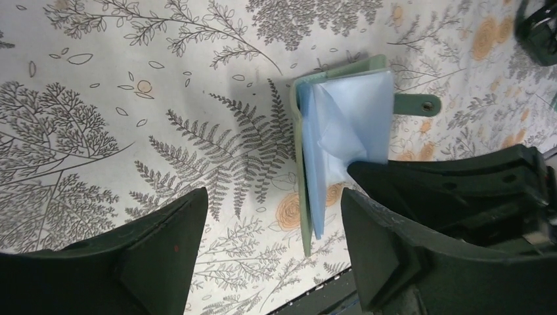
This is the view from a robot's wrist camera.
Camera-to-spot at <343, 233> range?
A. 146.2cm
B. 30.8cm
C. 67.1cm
B

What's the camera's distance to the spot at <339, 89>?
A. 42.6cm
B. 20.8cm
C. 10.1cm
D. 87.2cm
B

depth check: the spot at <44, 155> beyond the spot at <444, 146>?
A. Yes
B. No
B

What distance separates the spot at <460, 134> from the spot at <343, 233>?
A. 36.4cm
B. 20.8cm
B

